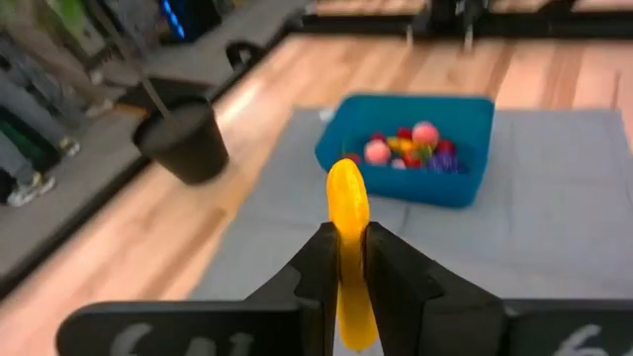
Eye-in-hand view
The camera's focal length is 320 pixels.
The lateral and vertical move bringing the gripper in line with the yellow banana at (348, 213) is 0 centimetres to the left and 1 centimetre up.
